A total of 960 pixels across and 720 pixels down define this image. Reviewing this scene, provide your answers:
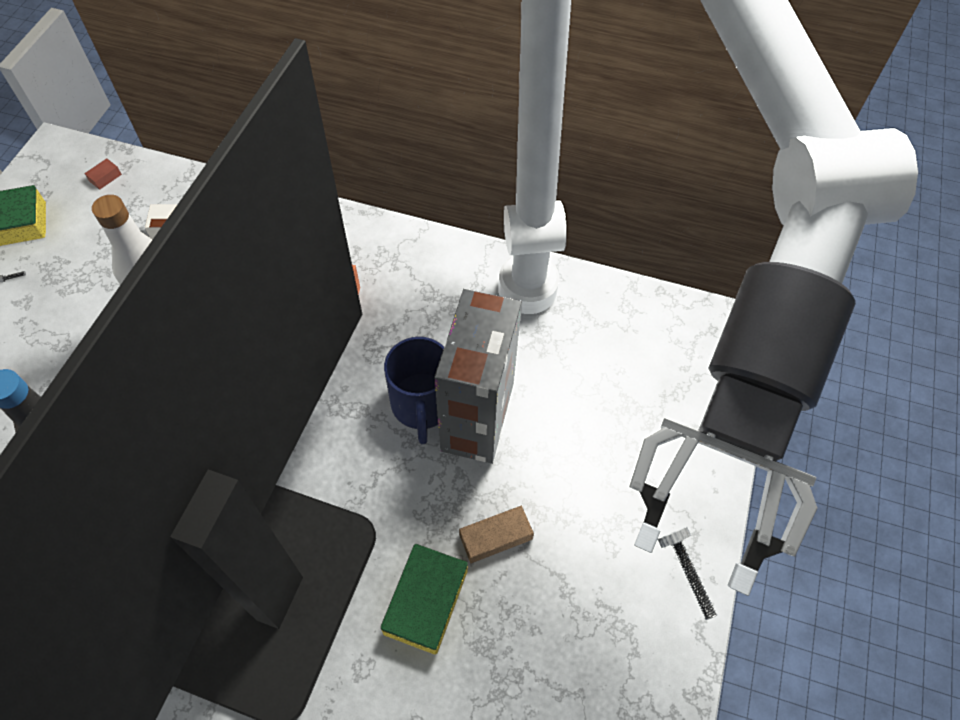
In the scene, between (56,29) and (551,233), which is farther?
(56,29)

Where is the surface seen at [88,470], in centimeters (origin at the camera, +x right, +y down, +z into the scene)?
(-22.3, 6.3, 45.8)

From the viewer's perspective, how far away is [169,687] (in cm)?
65.6

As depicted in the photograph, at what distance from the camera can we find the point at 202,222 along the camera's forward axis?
495mm

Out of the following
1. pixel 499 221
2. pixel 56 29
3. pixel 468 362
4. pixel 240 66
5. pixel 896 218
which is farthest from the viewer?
pixel 56 29

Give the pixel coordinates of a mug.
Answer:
(414,376)

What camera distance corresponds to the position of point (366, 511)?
87.8cm

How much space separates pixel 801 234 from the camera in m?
0.478

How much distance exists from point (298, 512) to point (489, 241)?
43.2 cm

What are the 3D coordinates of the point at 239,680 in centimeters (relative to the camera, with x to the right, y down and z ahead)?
(-23.3, 31.1, 78.0)

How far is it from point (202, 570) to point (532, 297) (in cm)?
50.2

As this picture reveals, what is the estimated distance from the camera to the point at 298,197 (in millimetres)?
615

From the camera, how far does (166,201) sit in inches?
43.09

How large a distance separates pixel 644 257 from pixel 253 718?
84.9cm

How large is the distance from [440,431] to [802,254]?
47.7 cm

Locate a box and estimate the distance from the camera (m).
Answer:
(477, 374), 0.764 m

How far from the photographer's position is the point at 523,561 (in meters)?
0.852

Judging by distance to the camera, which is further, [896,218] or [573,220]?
[573,220]

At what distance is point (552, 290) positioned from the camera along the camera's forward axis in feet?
3.239
